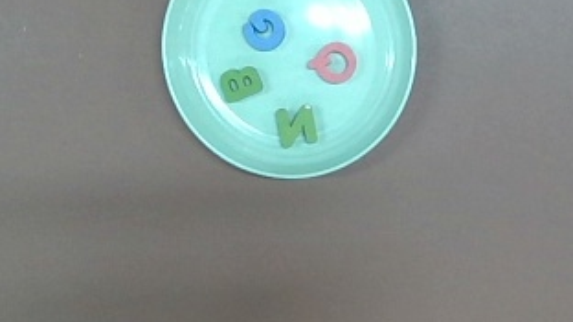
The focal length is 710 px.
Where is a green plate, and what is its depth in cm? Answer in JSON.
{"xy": [382, 4], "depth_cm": 55.8}
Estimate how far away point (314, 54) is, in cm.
57.2
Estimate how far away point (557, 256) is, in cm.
60.7
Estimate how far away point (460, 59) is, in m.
0.575
